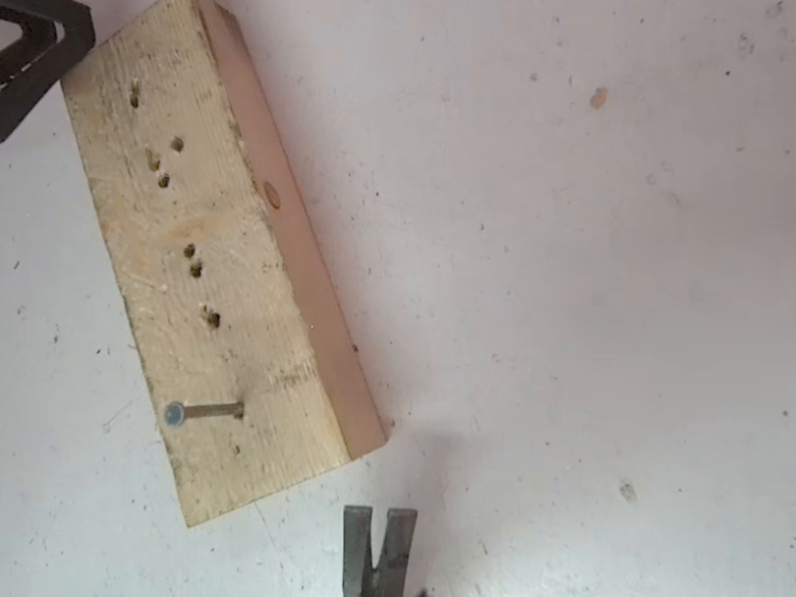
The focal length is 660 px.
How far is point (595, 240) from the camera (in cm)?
25.1
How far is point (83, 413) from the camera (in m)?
0.343
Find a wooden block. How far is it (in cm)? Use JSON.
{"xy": [223, 281], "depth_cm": 26.7}
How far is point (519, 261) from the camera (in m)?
0.261
